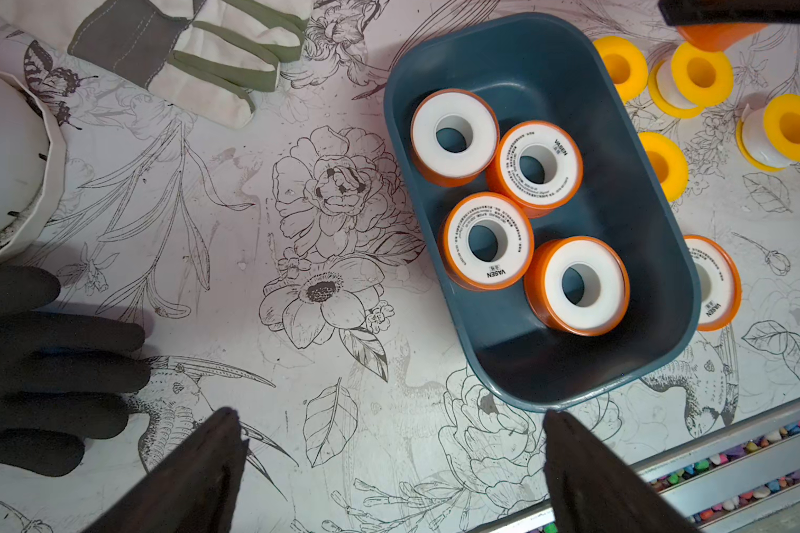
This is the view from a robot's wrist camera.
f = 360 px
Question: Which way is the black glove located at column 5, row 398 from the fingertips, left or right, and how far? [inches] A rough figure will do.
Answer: left by 10

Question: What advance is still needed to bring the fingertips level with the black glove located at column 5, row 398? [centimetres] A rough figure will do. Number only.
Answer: 10

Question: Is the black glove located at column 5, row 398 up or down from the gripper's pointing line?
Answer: down

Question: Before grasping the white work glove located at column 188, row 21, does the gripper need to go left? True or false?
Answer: True

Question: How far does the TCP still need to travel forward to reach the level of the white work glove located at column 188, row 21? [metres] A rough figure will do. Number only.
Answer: 0.30

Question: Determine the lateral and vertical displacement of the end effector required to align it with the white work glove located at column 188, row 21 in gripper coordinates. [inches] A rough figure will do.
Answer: left by 7, then up by 4

